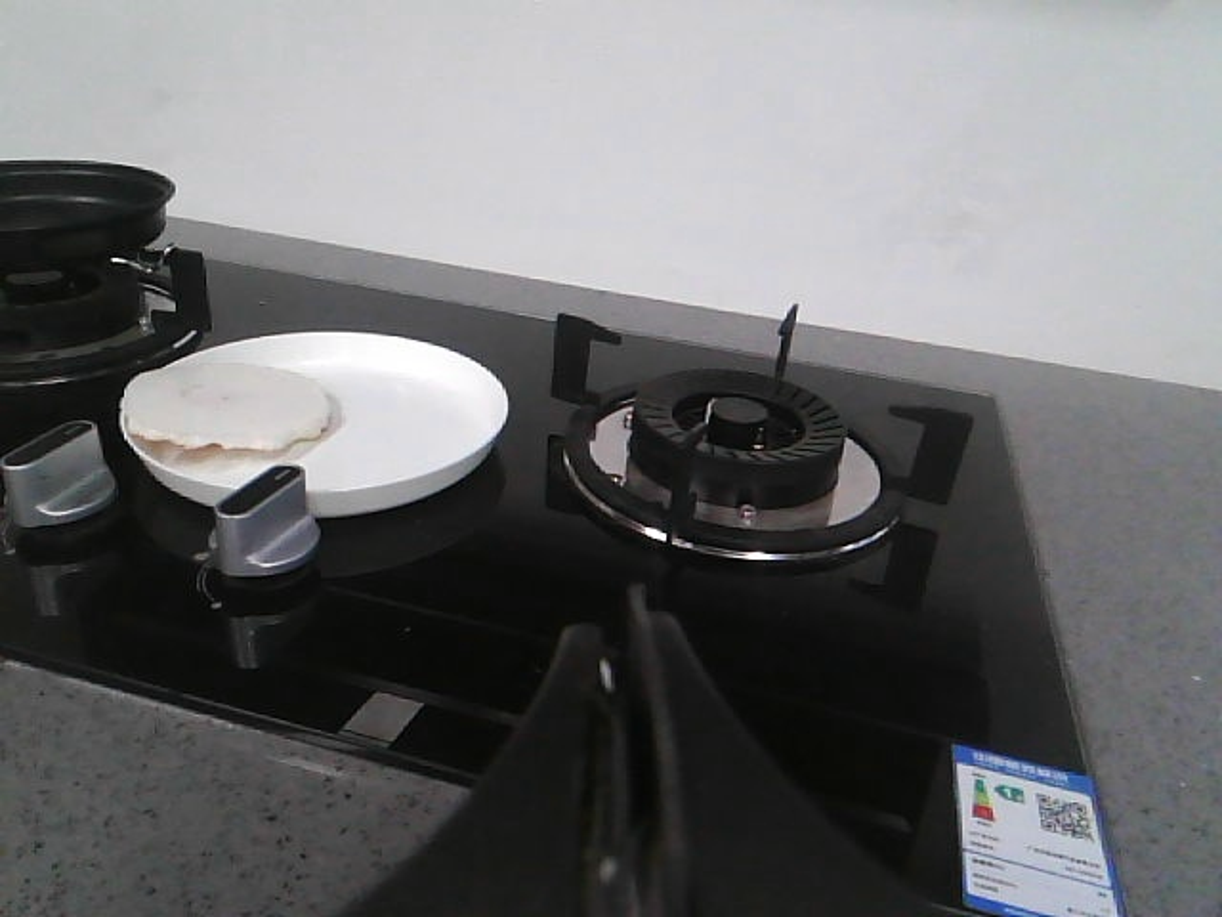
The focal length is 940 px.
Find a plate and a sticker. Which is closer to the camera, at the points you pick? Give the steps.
Plate: at (411, 409), depth: about 51.7 cm
Sticker: at (1032, 831), depth: about 30.0 cm
Comparison: 30.0 < 51.7
Answer: sticker
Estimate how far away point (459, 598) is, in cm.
38.1
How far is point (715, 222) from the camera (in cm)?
72.5
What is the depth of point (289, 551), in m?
0.372
